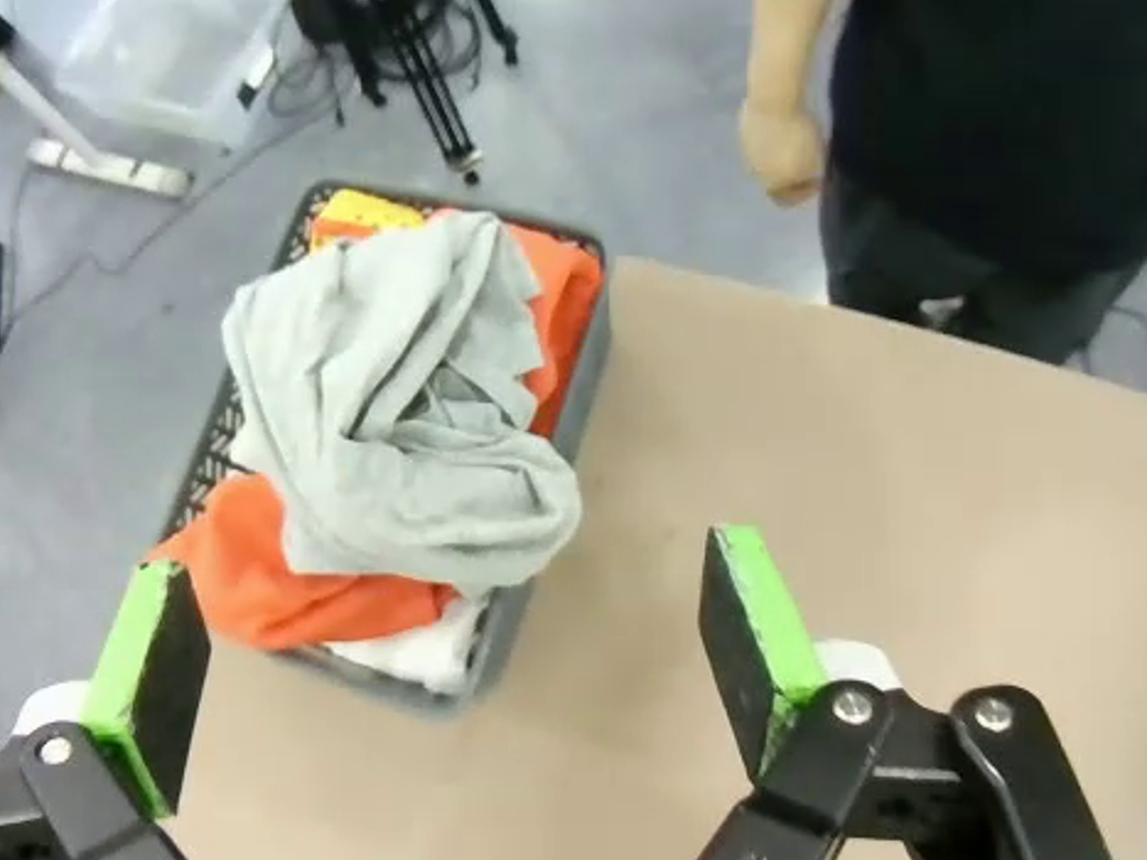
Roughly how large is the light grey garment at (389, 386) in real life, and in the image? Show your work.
True span: about 17.8 cm
Endpoints: (360, 242), (428, 579)
Apparent span = sqrt((428 - 360)^2 + (579 - 242)^2) = 344 px
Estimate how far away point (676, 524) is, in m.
0.589
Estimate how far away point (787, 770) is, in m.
0.085
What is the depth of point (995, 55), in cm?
51.0
